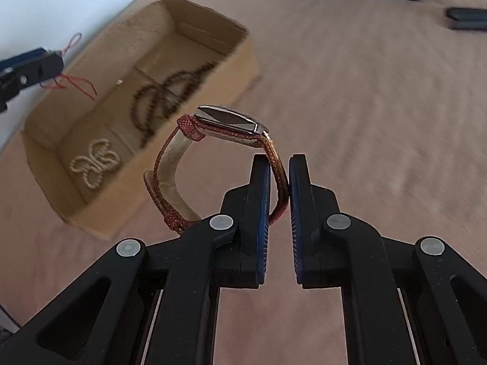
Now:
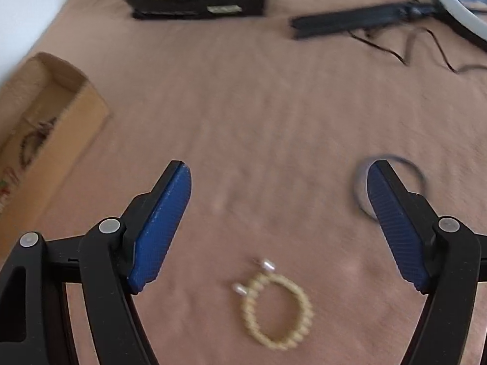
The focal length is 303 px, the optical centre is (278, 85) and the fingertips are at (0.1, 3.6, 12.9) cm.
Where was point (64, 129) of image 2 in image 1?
[215, 82]
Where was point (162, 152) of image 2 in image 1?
[332, 124]
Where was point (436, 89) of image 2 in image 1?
out of view
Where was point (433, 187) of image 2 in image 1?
out of view
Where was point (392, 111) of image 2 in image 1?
out of view
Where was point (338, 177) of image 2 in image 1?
out of view
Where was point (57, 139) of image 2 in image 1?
[205, 94]
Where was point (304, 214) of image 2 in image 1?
[476, 201]
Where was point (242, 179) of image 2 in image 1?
[420, 161]
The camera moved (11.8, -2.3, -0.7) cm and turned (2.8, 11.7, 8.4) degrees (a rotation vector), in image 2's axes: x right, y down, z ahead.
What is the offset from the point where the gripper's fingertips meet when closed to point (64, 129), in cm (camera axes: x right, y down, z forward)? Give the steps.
In image 1: (215, 82)
Lens distortion: too large to triangulate
Depth ≈ 26.1 cm
Right of the camera ≈ -22.8 cm
Down from the camera ≈ 4.7 cm
From the fingertips = (right, down, depth) - fingertips = (-22.8, 4.7, 26.1) - (0.1, 3.6, 12.9) = (-22.9, 1.1, 13.2) cm
If I closed now, would that point be between the fingertips? no
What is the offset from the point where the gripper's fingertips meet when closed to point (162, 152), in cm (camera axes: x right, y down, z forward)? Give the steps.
In image 1: (332, 124)
Lens distortion: too large to triangulate
Depth ≈ 29.4 cm
Right of the camera ≈ -12.1 cm
Down from the camera ≈ 7.0 cm
From the fingertips = (right, down, depth) - fingertips = (-12.1, 7.0, 29.4) - (0.1, 3.6, 12.9) = (-12.2, 3.4, 16.5) cm
If I closed now, would that point be between the fingertips? no
